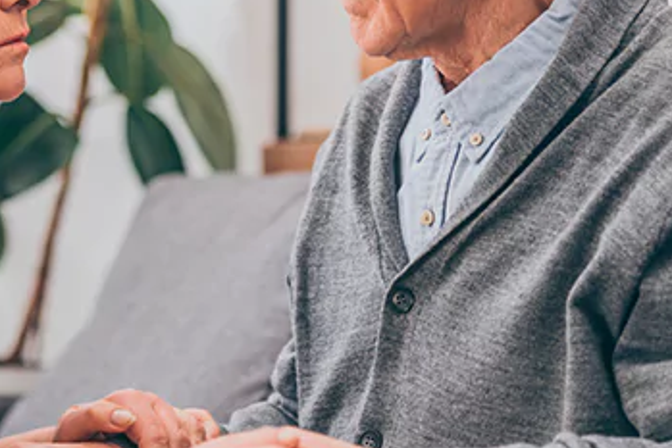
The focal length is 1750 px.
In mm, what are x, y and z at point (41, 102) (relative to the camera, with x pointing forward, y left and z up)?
(3335, 566, 233)

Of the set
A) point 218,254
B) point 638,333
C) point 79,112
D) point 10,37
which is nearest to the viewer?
point 638,333

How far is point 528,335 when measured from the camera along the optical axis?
1365mm

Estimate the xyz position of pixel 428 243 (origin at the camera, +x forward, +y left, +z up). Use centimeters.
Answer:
(143, -7, -2)

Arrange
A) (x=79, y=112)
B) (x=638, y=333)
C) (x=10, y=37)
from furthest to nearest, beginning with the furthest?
(x=79, y=112) > (x=10, y=37) > (x=638, y=333)

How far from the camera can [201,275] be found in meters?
2.40

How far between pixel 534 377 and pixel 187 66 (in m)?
1.99

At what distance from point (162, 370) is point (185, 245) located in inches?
11.3

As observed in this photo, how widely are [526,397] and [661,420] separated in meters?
0.15

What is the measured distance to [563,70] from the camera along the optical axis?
1410 millimetres

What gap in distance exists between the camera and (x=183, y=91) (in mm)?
3248

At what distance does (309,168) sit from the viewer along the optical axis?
2968 mm

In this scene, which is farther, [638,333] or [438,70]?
[438,70]

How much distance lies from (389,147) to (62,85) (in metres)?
2.00

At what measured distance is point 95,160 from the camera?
361 cm

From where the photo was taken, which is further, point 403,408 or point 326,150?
point 326,150

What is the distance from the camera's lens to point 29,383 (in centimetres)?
299

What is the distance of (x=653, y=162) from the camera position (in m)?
1.33

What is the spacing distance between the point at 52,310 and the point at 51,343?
74 millimetres

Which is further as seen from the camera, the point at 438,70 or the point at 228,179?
the point at 228,179

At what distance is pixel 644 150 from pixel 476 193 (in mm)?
143

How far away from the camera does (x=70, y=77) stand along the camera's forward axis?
11.5ft

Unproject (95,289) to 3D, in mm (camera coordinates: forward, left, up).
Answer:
(3648, 503, -138)
